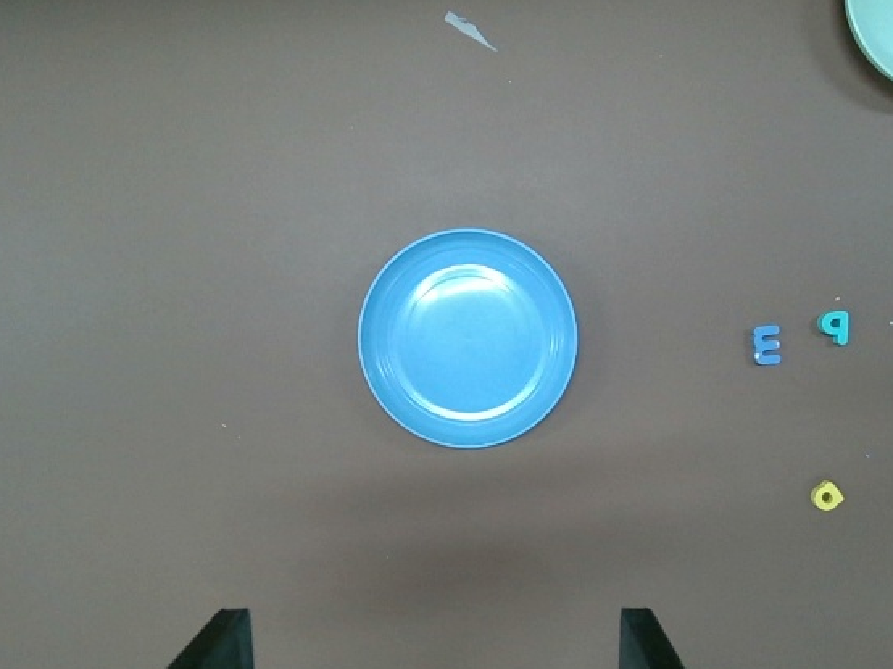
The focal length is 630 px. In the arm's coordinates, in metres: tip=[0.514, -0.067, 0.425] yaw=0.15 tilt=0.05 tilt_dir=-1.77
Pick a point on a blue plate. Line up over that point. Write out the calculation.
Blue plate: pixel (466, 328)
Spot straight below the gripper: (474, 393)
Gap right in the image: about -0.006 m
Gap up in the image: about 0.061 m
Image right, in the arm's axes = (cos(yaw), sin(yaw)) = (cos(0.15), sin(0.15)) = (0.989, 0.149)
Image up, in the arm's axes = (-sin(yaw), cos(yaw)) = (-0.149, 0.989)
Move = gap right * image right + gap up * image up = -0.006 * (0.989, 0.149) + 0.061 * (-0.149, 0.989) = (-0.015, 0.059) m
Target = tip + move = (0.514, -0.067) + (-0.015, 0.059) = (0.499, -0.008) m
Distance to move = sqrt((-0.015)^2 + 0.059^2) = 0.061 m
Lined up already (within 0.02 m)? 0.061 >= 0.02, so no
